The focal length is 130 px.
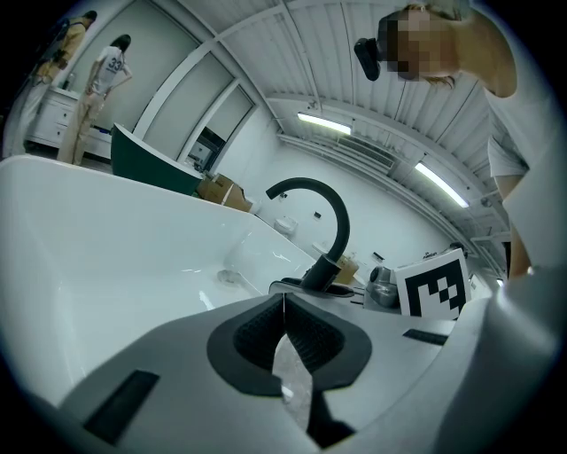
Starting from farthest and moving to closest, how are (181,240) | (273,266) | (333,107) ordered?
1. (333,107)
2. (273,266)
3. (181,240)

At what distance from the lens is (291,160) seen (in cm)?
378.1

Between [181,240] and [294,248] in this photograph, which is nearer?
[181,240]

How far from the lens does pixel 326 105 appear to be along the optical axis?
179.6cm

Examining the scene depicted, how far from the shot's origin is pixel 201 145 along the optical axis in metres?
2.444

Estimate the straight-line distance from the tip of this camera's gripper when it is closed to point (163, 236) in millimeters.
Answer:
753

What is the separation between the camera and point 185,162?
2.298 metres

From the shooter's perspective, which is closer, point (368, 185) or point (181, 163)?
point (181, 163)

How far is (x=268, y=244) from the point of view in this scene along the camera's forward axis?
1.063 metres

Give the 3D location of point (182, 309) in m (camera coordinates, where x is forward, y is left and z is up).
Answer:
(0.493, 0.488, -0.398)

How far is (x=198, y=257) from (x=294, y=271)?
2.234ft

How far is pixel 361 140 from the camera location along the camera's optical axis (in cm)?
209.9

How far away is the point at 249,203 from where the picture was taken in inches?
109.90

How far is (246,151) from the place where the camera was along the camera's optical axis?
3166 mm

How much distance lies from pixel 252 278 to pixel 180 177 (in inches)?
53.67

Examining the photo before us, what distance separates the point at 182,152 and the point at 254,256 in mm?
2599

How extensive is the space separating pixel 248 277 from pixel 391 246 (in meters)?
3.220

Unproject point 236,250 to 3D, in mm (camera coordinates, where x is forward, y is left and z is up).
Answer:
(1074, 393, -191)

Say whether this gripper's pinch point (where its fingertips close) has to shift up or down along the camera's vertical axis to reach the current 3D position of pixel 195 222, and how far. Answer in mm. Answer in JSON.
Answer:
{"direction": "up", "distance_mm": 86}

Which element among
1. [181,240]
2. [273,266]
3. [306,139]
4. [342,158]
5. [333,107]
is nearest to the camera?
[181,240]

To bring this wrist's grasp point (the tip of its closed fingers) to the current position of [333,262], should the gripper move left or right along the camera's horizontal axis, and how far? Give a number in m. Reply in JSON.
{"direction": "right", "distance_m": 0.084}

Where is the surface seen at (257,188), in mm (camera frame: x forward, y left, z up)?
(4111, 820, 1251)

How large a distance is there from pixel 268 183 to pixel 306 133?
1.817 m

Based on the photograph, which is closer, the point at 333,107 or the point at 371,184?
the point at 333,107

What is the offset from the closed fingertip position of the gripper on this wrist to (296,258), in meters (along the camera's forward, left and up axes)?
(0.885, -0.092, -0.181)

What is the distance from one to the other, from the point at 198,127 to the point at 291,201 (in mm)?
2805

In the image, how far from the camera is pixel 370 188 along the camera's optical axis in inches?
113.53
